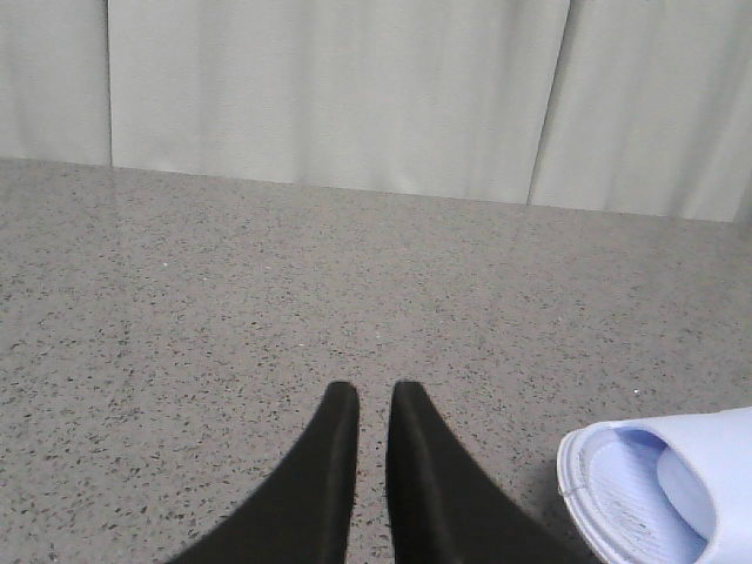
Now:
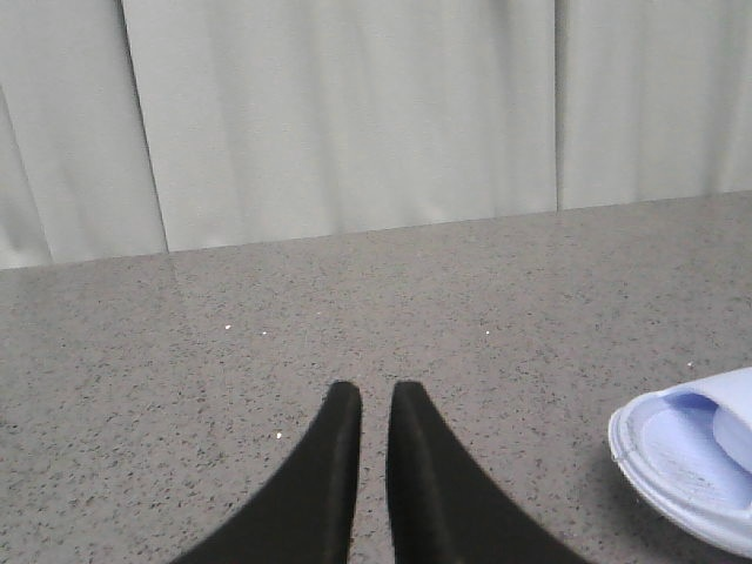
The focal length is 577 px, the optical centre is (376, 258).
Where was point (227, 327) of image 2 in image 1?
[164, 264]
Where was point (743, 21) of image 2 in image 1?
[749, 51]
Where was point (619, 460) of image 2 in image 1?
[566, 494]
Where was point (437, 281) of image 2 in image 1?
[397, 256]
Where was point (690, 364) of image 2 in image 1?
[636, 392]
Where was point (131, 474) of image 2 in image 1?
[28, 415]
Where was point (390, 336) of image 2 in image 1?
[340, 307]
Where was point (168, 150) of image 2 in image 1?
[129, 55]
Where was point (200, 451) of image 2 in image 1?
[112, 402]
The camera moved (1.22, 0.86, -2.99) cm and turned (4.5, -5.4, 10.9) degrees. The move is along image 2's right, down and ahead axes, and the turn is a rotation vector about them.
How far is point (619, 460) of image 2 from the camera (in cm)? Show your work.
Same point in image 1: (566, 494)
Lens distortion: small
Corrected for the turn = (566, 494) rotated by (-4.5, 5.4, -10.9) degrees = (686, 510)
Parallax in x = 686 − 619 = 67 px
Pixels from centre = 686 − 376 = 310 px
Depth = (focal length × move right − pixels from centre × move ahead) ÷ parallax = (577 × 1.22 − 310 × (-2.99)) ÷ 67 = (703.94 − (-926.9)) ÷ 67 = 1630.84 ÷ 67 = 24.3 cm
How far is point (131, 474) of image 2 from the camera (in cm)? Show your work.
Same point in image 1: (28, 415)
Lens distortion: small
Corrected for the turn = (28, 415) rotated by (-4.5, 5.4, -10.9) degrees = (128, 513)
Parallax in y = 513 − 474 = 39 px
Pixels from centre = 513 − 258 = 255 px
Depth = (focal length × move down − pixels from centre × move ahead) ÷ parallax = (577 × 0.86 − 255 × (-2.99)) ÷ 39 = (496.22 − (-762.45)) ÷ 39 = 1258.67 ÷ 39 = 32.3 cm
